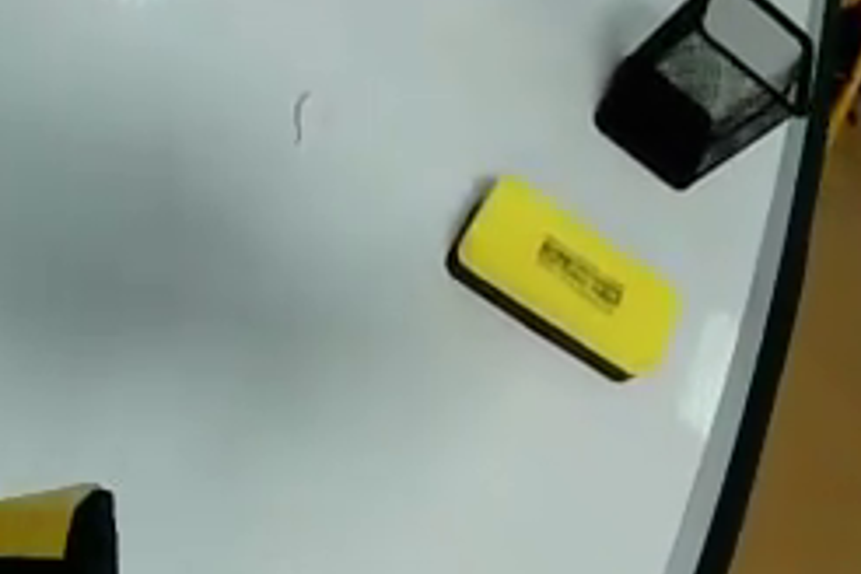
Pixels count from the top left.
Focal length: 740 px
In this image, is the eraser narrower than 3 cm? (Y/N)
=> N
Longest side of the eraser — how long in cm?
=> 11 cm or so.
